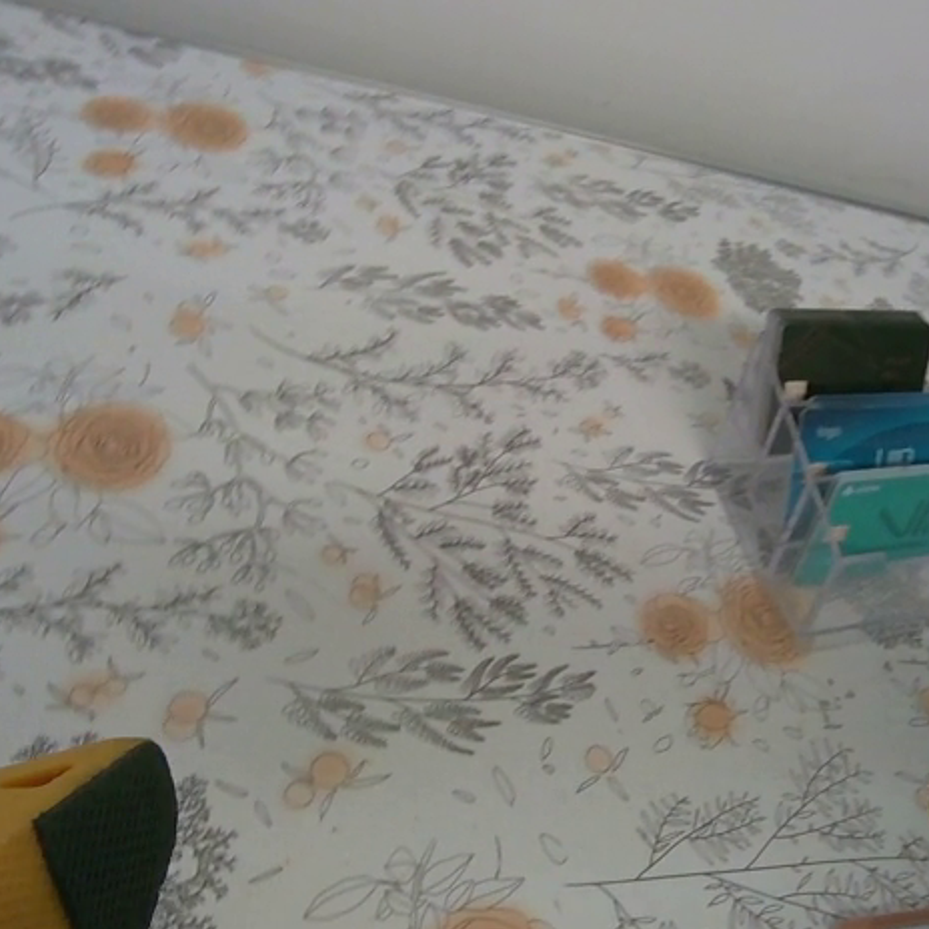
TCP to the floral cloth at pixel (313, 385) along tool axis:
10 inches
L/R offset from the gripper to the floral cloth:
left by 4 inches
